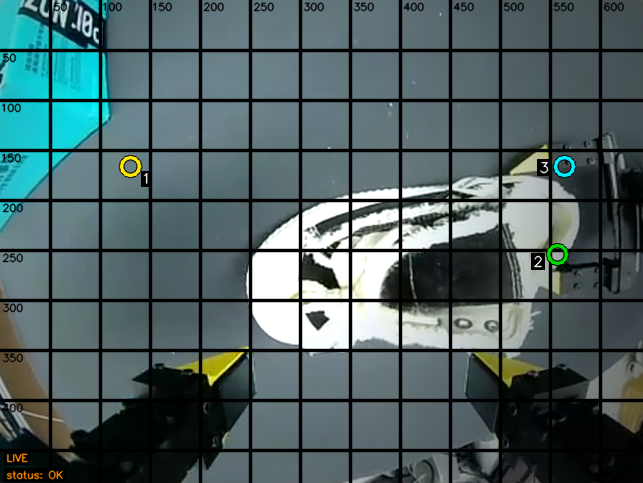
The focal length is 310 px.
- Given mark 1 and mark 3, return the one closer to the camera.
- mark 3
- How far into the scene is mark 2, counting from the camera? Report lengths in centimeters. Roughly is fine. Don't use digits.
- nineteen centimetres
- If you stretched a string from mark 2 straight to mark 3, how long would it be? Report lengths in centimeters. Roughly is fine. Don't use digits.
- seven centimetres
